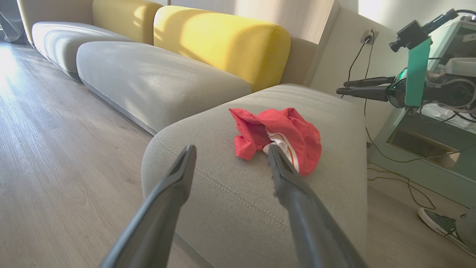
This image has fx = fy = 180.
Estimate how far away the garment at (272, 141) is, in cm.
38.9
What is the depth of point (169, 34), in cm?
139.7
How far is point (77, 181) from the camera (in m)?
0.672
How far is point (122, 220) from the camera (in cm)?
58.1
